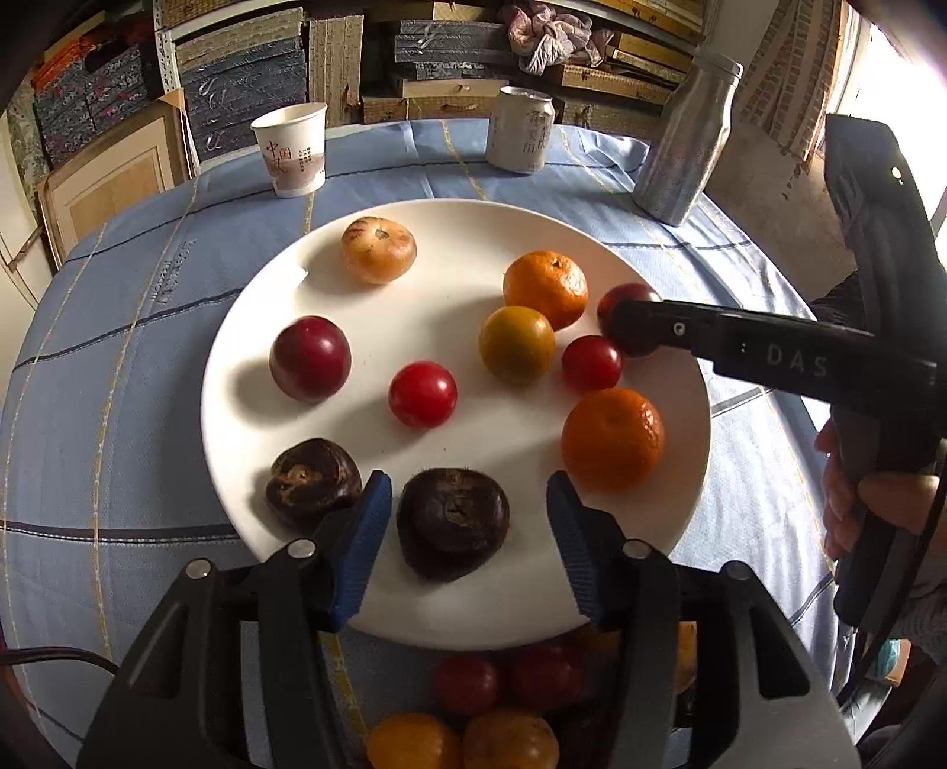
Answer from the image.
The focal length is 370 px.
[INFO] the dark shrivelled fruit measured width (cm): 4.2
[INFO] line length the drink can @ column 521, row 136 to the silver bottle @ column 687, row 136 (cm): 16.9
[INFO] farther of the silver bottle and the white plate: silver bottle
[INFO] less depth (the dark shrivelled fruit vs the paper cup): dark shrivelled fruit
[INFO] sensor-to-drink can distance (cm): 29.3
